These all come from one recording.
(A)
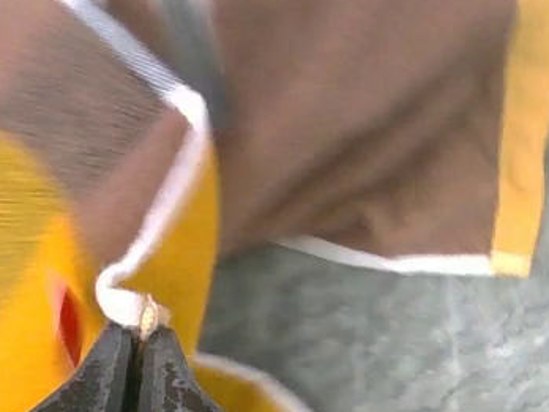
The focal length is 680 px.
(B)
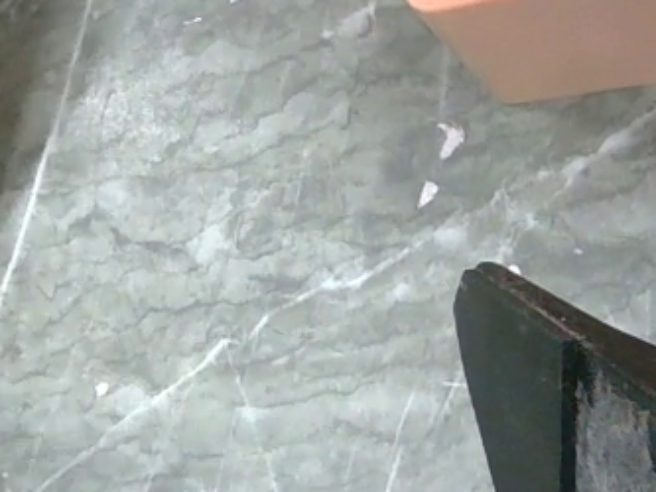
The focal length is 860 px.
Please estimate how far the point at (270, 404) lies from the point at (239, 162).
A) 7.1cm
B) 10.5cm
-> A)
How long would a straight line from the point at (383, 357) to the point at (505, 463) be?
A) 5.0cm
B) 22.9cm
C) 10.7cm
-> C)
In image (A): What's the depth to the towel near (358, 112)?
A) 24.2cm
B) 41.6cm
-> A)
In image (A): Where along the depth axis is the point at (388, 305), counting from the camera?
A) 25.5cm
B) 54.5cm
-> A)
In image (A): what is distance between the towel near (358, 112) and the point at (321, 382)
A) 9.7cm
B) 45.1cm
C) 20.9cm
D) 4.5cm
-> A)
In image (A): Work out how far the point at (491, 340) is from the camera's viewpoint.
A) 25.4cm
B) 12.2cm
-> A)
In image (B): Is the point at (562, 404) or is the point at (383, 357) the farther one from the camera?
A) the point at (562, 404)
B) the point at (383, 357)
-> B)
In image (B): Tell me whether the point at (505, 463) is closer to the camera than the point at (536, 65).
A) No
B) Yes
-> B)
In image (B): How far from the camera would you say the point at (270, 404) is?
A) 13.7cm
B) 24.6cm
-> B)
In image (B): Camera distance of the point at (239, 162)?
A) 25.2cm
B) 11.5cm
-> A)
